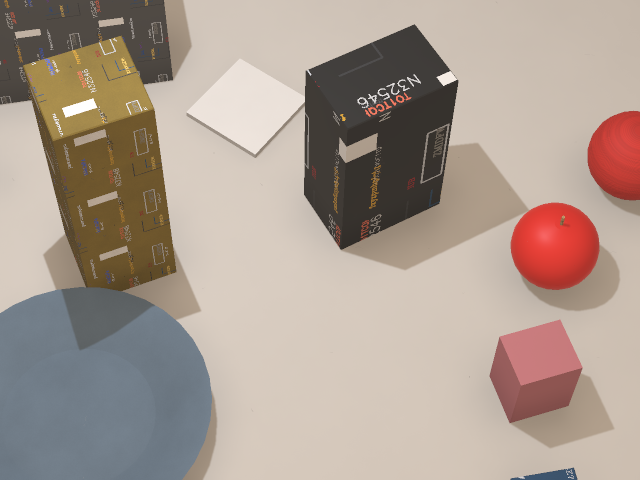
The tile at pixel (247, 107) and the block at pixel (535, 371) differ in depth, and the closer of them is the block.
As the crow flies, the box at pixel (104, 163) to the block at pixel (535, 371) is 342 millimeters.
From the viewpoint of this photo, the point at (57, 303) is 1098 millimeters away.
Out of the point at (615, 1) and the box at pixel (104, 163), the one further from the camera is the point at (615, 1).
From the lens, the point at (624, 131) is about 1139 millimeters away.
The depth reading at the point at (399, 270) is 1143 millimeters.
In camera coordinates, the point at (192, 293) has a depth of 1129 millimeters.
